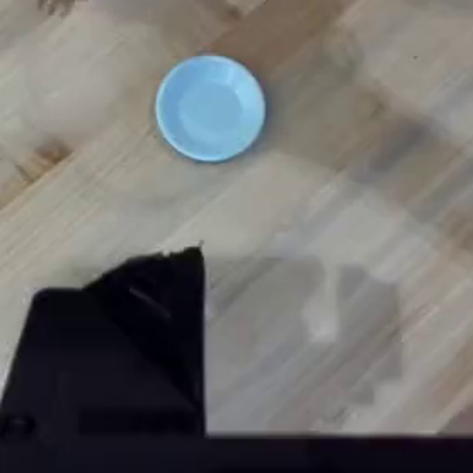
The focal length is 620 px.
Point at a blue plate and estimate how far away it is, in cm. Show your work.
Position in the image: (208, 104)
Opposite edges: (157, 108), (264, 108)
Apparent size = 264 - 157 = 107 px
Physical size: about 7.8 cm
Depth = focal length * physical size / apparent size = 620 * 7.8 / 107 = 45.2 cm
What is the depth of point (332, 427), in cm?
43.5
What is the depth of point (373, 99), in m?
0.467
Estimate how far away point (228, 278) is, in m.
0.442
